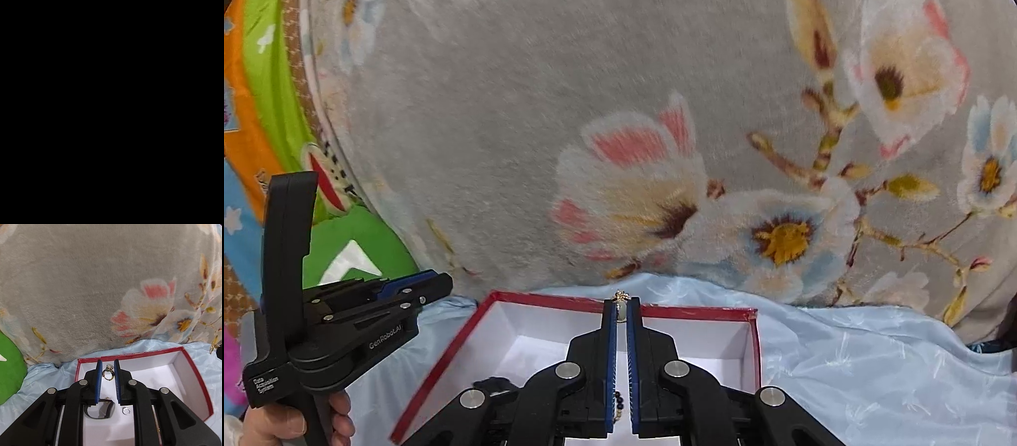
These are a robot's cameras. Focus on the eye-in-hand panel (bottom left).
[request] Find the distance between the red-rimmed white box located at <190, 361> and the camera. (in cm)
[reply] 24.1 centimeters.
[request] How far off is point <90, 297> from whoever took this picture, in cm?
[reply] 21.3 centimeters.
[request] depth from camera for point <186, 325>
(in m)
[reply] 0.304 meters.
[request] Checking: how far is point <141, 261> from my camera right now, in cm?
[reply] 16.5 centimeters.
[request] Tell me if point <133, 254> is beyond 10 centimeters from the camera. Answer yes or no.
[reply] Yes.
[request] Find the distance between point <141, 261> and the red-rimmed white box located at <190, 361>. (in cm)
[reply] 29.4 centimeters.
